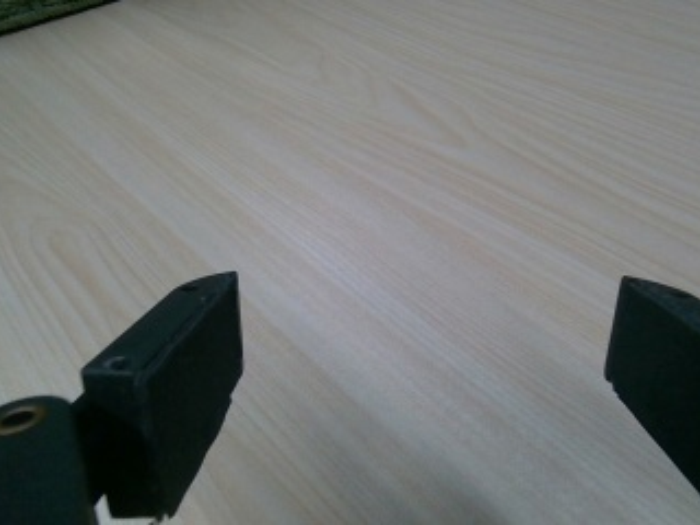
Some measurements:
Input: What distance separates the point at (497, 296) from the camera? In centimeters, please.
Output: 17.8 cm
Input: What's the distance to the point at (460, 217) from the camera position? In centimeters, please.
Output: 20.5 cm
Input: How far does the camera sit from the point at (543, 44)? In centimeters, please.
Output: 29.8 cm
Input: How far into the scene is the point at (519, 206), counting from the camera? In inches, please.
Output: 8.2 in
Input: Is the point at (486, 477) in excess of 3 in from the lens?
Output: yes
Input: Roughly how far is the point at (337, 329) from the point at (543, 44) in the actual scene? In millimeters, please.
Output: 244 mm
